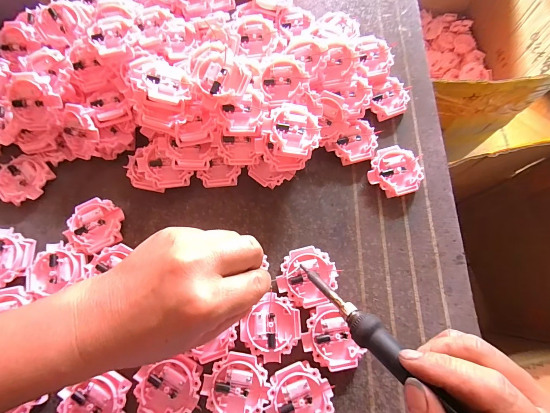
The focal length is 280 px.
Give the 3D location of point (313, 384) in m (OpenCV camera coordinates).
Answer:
(0.032, 0.148, 0.233)

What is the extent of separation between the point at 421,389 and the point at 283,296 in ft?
0.42

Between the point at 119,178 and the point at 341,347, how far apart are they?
283 millimetres

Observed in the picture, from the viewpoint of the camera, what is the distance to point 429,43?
82.4 centimetres

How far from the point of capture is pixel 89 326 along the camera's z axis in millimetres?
165

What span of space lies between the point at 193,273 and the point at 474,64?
0.93m

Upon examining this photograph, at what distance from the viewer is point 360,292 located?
26.6cm

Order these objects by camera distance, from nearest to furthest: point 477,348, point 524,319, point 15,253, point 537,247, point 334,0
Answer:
point 477,348
point 15,253
point 334,0
point 537,247
point 524,319

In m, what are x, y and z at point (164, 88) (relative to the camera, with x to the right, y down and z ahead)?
(-0.102, -0.110, 0.260)

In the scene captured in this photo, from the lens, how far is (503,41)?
2.288 feet

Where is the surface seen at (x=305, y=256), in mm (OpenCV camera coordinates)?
(28, 47, 264)

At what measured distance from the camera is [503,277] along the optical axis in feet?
2.50

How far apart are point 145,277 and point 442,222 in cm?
27.7

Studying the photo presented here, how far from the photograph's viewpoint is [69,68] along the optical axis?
28.4cm

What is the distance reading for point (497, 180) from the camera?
71.3 centimetres

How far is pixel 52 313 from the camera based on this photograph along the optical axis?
6.72 inches

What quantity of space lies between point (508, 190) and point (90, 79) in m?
0.87

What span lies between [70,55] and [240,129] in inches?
7.82

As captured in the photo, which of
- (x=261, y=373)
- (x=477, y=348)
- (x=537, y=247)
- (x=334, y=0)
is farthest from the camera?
(x=537, y=247)

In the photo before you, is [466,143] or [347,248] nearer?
[347,248]

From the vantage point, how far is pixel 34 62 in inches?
11.19

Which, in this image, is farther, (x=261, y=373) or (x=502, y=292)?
(x=502, y=292)

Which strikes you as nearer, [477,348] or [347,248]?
[477,348]
